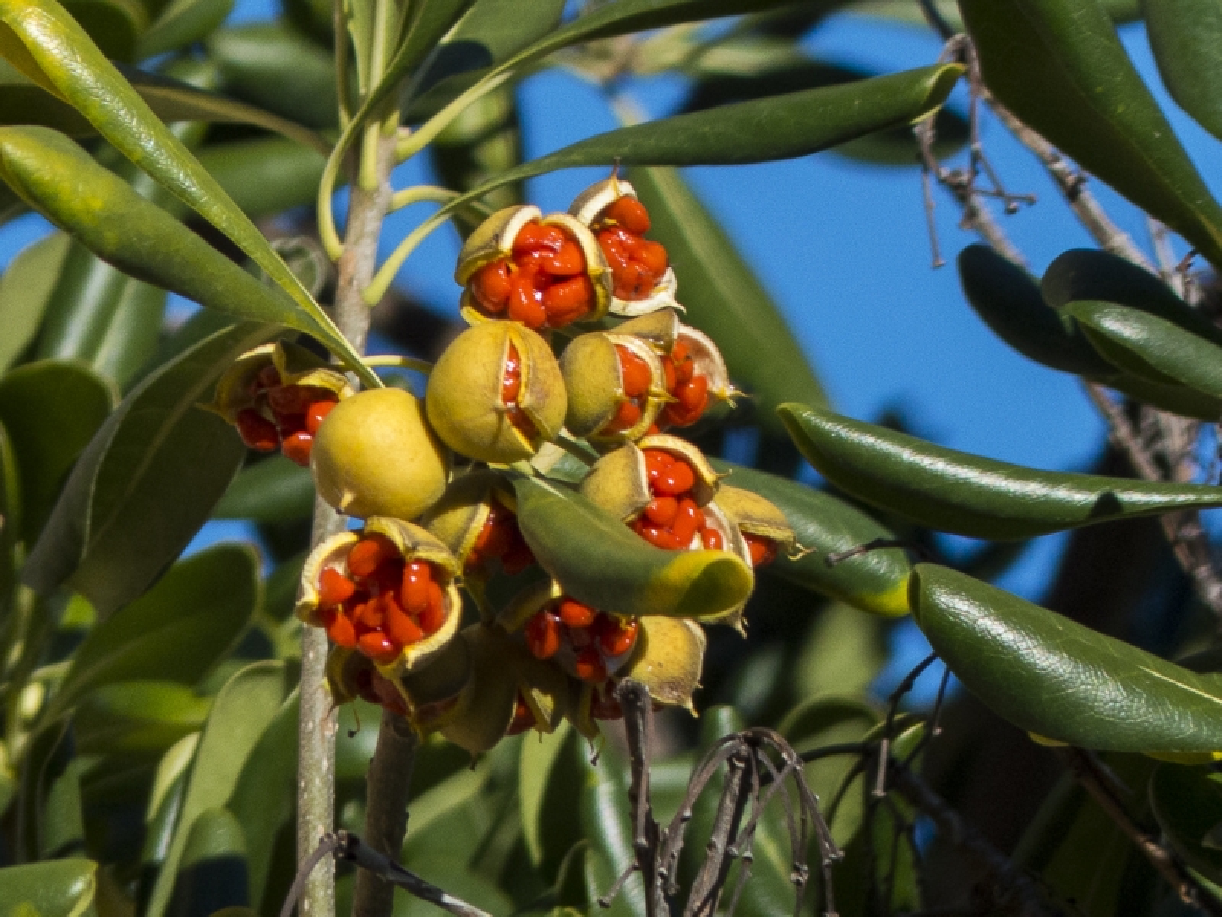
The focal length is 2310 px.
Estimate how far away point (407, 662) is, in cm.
21.5
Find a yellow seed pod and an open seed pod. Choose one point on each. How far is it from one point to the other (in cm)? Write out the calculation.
Yellow seed pod: at (497, 393), depth ≈ 21.4 cm
Open seed pod: at (384, 593), depth ≈ 21.6 cm
Difference across the image ≈ 2.2 cm
Depth difference = 21.6 - 21.4 = 0.2 cm
Total distance = √(difference across the image² + depth difference²) = √(2.2² + 0.2²) = 2.2 cm
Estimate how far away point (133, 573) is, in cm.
26.6
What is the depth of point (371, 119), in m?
0.281
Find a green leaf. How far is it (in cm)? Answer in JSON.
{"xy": [144, 480], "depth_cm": 26.3}
